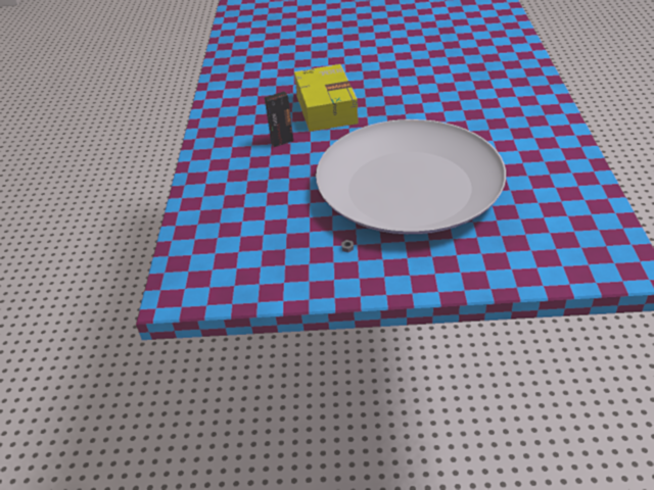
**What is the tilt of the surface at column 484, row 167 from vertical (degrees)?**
~60 deg

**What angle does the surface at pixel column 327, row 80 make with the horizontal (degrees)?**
~0 deg

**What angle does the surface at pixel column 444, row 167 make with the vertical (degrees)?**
~90 deg

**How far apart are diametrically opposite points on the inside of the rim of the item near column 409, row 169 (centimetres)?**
~22.5 cm

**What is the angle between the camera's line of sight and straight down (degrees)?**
~48 deg

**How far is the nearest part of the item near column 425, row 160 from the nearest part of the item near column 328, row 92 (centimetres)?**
~5.5 cm

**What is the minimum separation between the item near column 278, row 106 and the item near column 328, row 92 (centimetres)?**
~2.8 cm

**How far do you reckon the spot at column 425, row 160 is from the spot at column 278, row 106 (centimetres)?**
~20.7 cm

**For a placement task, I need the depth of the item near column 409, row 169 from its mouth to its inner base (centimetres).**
~2.6 cm

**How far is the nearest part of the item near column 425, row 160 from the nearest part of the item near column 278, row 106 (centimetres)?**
~7.9 cm

